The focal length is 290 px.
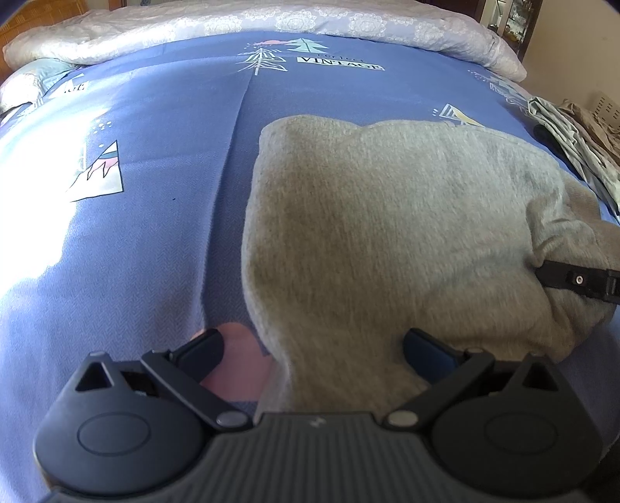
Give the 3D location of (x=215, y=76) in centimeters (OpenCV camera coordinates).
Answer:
(-15.6, -29.1, 35.5)

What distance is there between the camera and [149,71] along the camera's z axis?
1.252 ft

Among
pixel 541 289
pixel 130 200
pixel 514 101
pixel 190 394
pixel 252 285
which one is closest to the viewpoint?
pixel 190 394

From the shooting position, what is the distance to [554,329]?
0.463 feet

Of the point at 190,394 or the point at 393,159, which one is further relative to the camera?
the point at 393,159

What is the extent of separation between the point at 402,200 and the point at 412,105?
0.948ft

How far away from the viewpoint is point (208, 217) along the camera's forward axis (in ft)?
0.623

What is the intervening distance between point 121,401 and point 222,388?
7.0 cm

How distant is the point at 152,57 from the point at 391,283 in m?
0.690

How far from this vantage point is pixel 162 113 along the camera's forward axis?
11.03 inches

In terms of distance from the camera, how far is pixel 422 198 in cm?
15.9

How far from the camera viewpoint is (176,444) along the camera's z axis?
49mm

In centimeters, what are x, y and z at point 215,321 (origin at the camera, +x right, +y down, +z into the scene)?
(-5.4, 3.0, 14.5)

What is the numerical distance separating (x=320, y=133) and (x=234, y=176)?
0.078m

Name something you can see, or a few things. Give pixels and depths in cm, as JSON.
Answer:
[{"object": "lilac quilt", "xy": [271, 19], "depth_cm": 52.9}, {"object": "blue printed bedsheet", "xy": [162, 154], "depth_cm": 23.2}]

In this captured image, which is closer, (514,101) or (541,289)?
(541,289)

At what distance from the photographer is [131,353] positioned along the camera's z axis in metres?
0.128

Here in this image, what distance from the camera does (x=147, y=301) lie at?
14.7 centimetres
